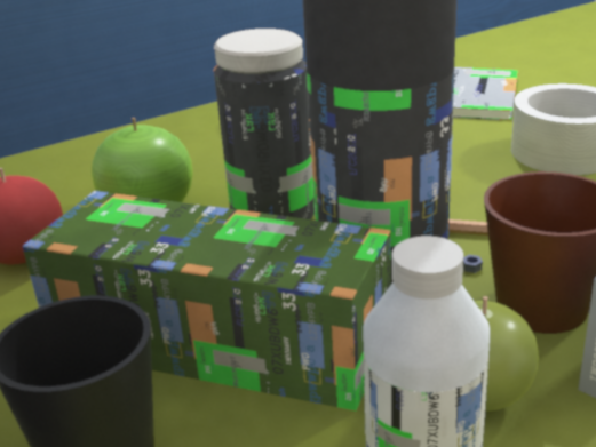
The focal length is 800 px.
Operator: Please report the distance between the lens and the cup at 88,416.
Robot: 35.2 centimeters
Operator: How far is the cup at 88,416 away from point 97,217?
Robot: 17.0 centimeters
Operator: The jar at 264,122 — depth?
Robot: 56.6 centimeters
